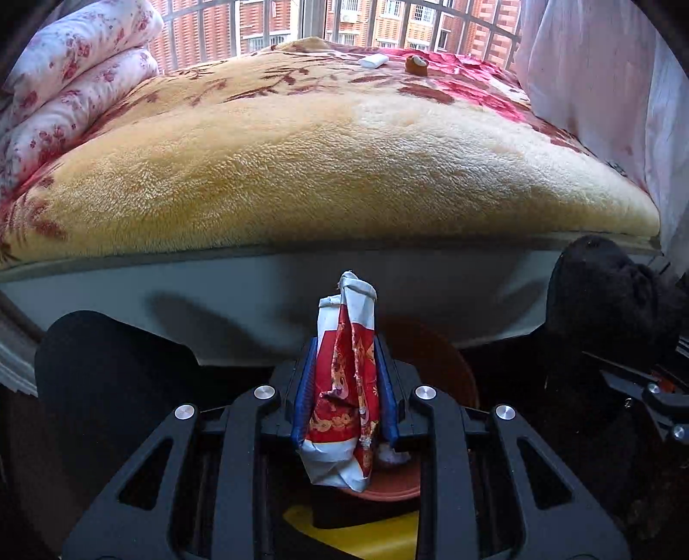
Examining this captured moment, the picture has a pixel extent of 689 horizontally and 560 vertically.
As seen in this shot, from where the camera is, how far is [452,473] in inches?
1.80

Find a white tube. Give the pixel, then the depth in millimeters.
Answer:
(373,61), 378 millimeters

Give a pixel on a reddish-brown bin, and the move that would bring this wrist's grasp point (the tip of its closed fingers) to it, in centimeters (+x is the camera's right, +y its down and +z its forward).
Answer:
[435, 362], offset (13.1, 8.4, 23.2)

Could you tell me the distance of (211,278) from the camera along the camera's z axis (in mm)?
239

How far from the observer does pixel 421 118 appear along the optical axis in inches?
6.72

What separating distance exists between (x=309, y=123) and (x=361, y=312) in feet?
0.414

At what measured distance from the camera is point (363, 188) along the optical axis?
0.480 feet

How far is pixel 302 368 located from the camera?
0.298 feet

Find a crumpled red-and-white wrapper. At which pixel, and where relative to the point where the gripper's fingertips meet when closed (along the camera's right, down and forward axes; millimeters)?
[346, 370], offset (0, -4, -42)

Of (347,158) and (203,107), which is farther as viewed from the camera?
(203,107)

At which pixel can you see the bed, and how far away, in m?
[327, 172], 0.141 m

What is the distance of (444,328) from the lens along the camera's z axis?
0.419m

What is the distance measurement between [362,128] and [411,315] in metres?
0.265

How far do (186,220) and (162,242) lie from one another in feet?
0.087

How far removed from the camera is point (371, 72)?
0.362m

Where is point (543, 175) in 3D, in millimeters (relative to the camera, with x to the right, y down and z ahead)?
(163, -87, 161)

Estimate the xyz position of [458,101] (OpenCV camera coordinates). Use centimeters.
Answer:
(17.9, -28.5, 32.4)

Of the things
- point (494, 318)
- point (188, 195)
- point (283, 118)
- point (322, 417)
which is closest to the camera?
point (322, 417)

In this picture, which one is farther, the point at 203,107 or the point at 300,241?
the point at 203,107

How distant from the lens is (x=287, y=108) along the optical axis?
0.167 metres

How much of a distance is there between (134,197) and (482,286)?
0.370 meters
